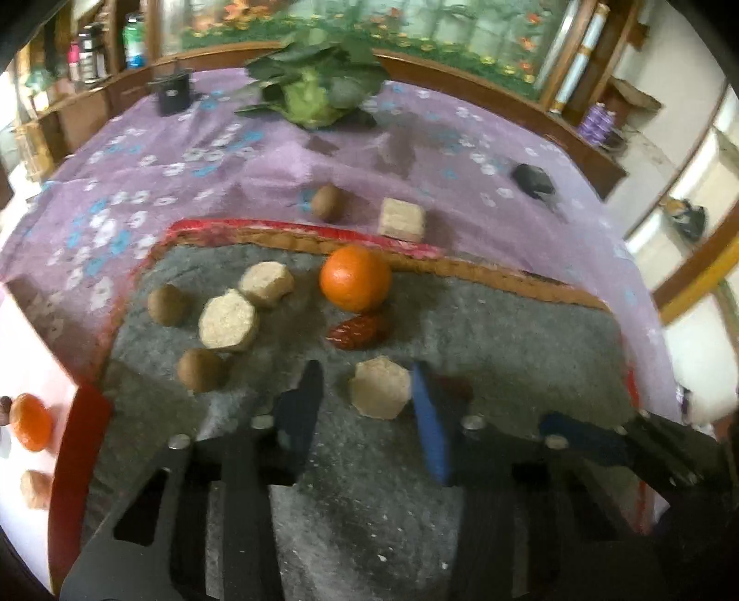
xyz of the date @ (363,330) relative to the camera, in mm, axes x right, y down, z forward.
(-1, 14, 142)
